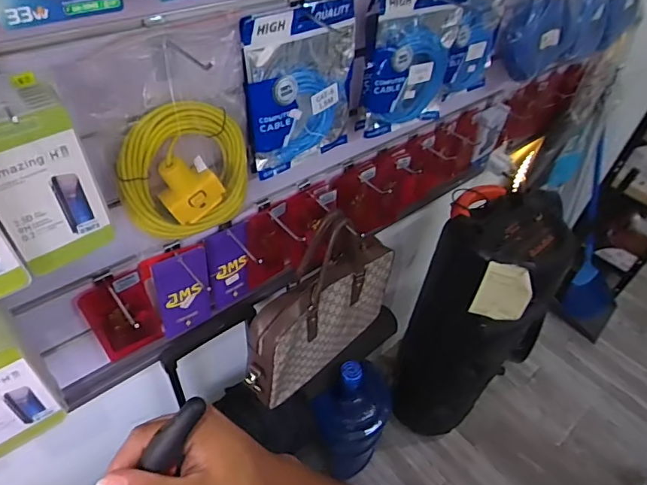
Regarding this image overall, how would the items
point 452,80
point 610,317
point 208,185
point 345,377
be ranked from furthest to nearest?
point 610,317 > point 345,377 > point 452,80 > point 208,185

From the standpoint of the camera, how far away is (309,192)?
810 millimetres

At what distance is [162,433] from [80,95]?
13.51 inches

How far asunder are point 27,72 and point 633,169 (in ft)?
5.890

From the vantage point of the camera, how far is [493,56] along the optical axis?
865mm

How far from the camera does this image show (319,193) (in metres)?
0.808

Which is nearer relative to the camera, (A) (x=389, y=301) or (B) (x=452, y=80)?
(B) (x=452, y=80)

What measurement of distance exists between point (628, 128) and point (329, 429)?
1.119 metres

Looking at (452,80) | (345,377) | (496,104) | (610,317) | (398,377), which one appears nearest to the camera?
(452,80)

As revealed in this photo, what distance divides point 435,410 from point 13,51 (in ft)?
4.419

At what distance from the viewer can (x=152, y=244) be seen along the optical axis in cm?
64.3

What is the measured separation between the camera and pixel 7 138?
1.289 feet

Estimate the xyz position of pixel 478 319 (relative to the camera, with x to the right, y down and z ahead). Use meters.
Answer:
(0.356, 0.178, 1.066)

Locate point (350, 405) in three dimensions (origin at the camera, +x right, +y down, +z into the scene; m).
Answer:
(0.074, 0.440, 1.250)

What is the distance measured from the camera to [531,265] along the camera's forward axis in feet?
3.086

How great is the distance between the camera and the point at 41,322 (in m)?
0.618

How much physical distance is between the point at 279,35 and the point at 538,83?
803 mm

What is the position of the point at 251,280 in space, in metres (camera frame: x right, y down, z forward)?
(-0.129, 0.067, 0.833)

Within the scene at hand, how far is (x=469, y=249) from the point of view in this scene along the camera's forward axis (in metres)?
0.985

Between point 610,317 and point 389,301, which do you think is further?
point 610,317

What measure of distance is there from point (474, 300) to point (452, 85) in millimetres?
466

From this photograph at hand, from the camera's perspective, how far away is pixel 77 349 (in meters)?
0.676

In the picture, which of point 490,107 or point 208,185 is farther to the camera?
point 490,107
